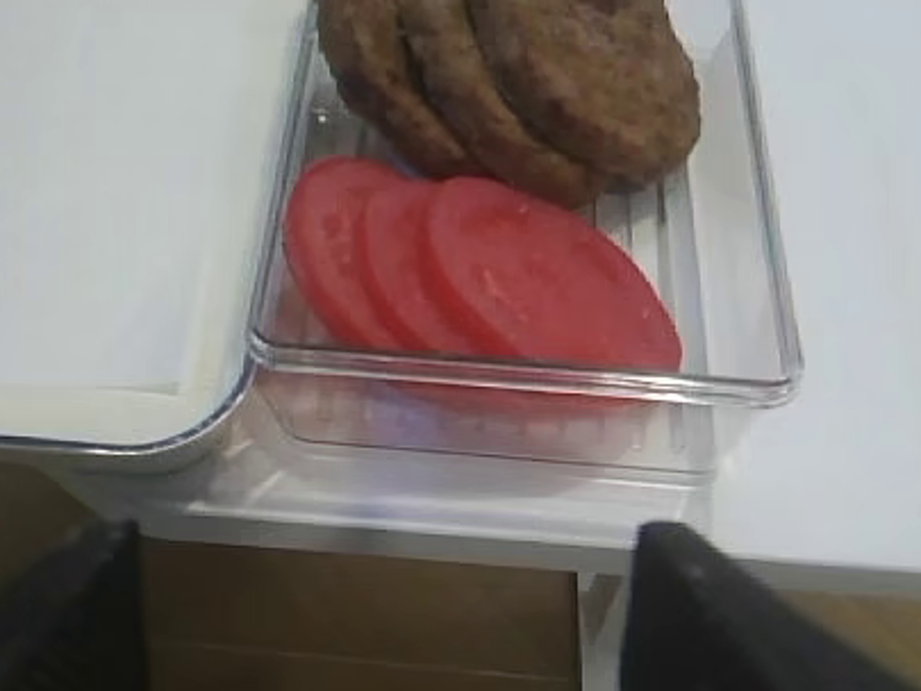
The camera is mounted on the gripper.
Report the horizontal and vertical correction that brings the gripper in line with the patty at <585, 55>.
2 inches to the right and 1 inch up to line up with the patty at <585, 55>.

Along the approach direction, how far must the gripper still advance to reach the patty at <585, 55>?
9 inches ahead.

